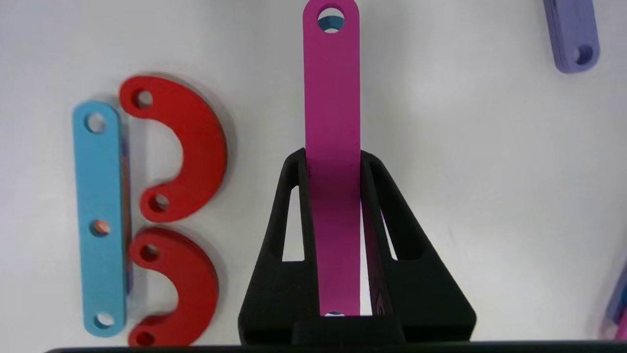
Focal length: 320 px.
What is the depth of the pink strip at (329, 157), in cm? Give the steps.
Physical size: about 2.0 cm
Opposite edges: (306, 158), (360, 157)
Size in the image = sqrt((360 - 306)^2 + (158 - 157)^2) = 54 px
Distance from the camera = focal length * physical size / size in the image = 320 * 2.0 / 54 = 11.9 cm
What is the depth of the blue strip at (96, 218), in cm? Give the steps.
Physical size: about 2.2 cm
Opposite edges: (77, 219), (124, 217)
Size in the image = sqrt((124 - 77)^2 + (219 - 217)^2) = 47 px
Distance from the camera = focal length * physical size / size in the image = 320 * 2.2 / 47 = 15.0 cm
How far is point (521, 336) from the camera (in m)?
0.191
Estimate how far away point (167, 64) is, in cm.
15.2
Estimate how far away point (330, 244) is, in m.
0.121
